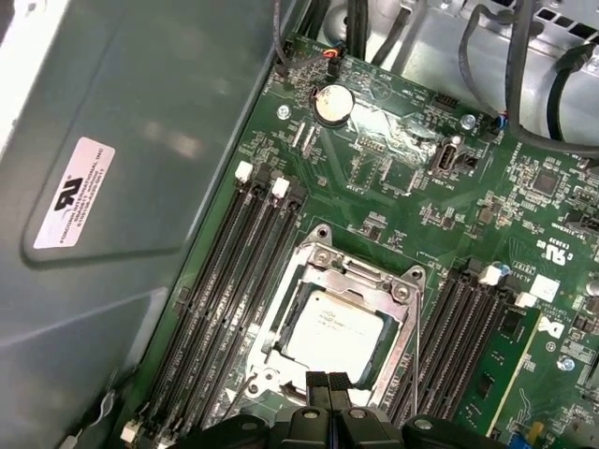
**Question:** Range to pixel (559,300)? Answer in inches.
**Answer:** 7.8 inches

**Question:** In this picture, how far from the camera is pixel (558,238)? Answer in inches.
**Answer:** 7.8 inches

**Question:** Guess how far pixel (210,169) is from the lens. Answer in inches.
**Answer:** 7.5 inches

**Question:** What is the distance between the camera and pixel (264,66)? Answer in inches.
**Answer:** 7.8 inches

